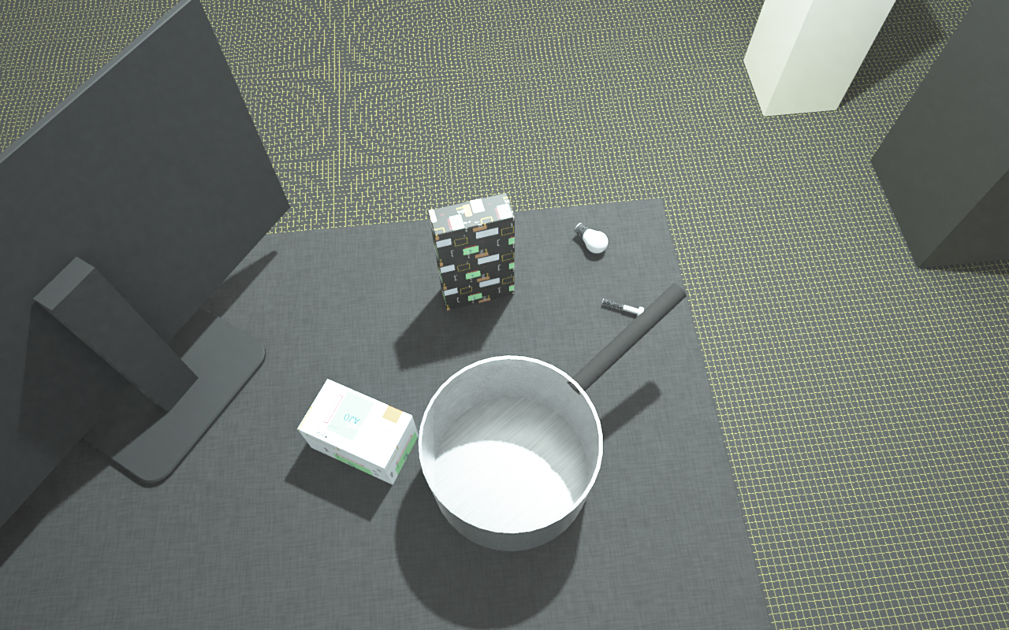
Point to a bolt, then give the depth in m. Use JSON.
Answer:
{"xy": [623, 307], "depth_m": 0.997}

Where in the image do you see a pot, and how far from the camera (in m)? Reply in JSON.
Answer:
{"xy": [520, 442], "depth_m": 0.917}

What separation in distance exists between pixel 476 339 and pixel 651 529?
0.327m

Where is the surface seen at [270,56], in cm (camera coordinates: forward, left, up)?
(236.8, 75.0, 83.1)

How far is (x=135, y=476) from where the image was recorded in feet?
2.939

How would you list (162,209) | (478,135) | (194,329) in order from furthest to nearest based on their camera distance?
(478,135) > (194,329) > (162,209)

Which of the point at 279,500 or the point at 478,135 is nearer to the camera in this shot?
the point at 279,500

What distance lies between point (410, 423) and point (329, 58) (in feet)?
5.989

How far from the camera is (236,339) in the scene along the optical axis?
3.217ft

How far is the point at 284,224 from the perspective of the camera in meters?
2.058

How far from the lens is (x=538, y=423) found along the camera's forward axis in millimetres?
928

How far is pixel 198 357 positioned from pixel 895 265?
1.776 metres

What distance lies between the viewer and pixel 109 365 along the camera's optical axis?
83.7 cm

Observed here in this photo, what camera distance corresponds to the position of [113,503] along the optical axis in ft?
2.915

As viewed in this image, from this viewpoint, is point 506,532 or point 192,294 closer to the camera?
point 506,532

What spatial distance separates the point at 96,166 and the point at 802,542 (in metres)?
1.550

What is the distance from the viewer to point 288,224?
205.8cm

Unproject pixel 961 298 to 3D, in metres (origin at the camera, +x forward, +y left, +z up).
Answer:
(1.930, -1.194, 0.044)

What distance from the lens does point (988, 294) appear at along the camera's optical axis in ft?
6.345
